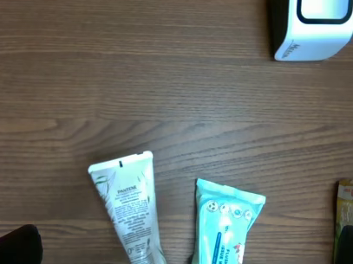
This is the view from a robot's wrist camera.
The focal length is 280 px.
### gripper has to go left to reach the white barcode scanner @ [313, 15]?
no

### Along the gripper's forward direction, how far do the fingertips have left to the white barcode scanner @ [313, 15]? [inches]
The white barcode scanner @ [313, 15] lies ahead of the gripper tips, along the gripper axis, by 11.8 inches.

